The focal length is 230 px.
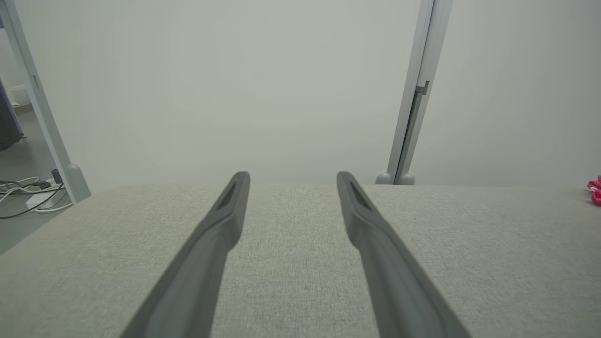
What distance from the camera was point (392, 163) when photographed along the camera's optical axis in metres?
0.679

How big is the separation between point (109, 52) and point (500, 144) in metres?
1.087

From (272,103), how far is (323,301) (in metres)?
0.510

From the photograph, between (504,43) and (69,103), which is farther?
(69,103)

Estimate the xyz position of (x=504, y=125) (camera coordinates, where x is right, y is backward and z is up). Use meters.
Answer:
(0.565, -0.616, 0.098)

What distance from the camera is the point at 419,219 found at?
294 mm

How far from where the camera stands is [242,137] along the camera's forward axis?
0.659 metres

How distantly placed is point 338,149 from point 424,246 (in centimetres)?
43.3

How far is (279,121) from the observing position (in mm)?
635

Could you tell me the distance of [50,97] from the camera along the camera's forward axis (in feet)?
2.073

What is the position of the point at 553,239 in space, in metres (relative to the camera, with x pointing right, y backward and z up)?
(0.302, -0.258, -0.093)

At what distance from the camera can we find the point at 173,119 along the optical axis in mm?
644

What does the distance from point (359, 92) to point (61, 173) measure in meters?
0.989

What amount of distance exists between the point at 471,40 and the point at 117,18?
85.3 centimetres

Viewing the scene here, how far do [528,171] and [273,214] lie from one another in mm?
815

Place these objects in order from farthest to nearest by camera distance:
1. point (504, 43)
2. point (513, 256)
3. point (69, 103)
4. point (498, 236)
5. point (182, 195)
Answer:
point (69, 103) > point (504, 43) > point (182, 195) > point (498, 236) > point (513, 256)

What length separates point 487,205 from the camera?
32.9 centimetres

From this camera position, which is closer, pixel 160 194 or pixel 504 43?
pixel 160 194

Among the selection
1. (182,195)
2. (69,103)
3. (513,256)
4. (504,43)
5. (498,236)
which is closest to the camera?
(513,256)

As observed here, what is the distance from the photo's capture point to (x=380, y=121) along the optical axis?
62.4 cm

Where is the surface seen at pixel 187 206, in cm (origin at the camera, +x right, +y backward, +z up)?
(-16.1, -32.8, -6.5)

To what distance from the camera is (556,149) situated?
0.638 metres

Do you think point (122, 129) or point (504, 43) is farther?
point (122, 129)
